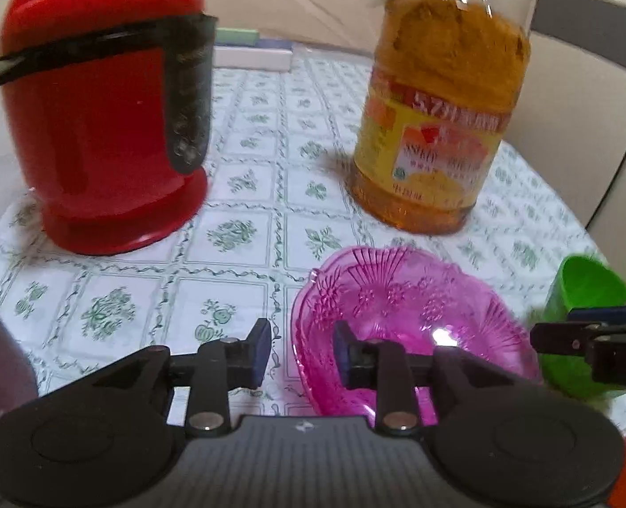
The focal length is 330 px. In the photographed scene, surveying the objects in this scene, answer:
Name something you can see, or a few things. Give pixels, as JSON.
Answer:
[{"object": "pink glass bowl", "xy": [405, 320]}]

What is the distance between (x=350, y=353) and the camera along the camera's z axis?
0.10 m

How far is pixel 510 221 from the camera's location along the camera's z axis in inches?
15.94

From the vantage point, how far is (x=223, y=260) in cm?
27.7

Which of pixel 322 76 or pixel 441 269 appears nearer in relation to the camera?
pixel 441 269

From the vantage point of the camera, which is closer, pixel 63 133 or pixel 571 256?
pixel 63 133

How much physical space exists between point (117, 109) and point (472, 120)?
30.4 cm

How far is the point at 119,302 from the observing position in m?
0.23

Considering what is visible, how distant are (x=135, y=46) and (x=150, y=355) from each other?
20.0 cm

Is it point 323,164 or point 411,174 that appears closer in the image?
point 411,174

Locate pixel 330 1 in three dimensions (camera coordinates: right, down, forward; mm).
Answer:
(90, -1129, 1158)

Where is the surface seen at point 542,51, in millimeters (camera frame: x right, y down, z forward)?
(1221, -1049, 1167)

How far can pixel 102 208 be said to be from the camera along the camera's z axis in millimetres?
238

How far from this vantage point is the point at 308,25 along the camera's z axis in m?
1.23

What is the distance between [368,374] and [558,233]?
1.598ft

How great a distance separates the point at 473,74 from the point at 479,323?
8.63 inches

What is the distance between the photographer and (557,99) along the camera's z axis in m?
1.15

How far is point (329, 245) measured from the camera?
1.031 ft
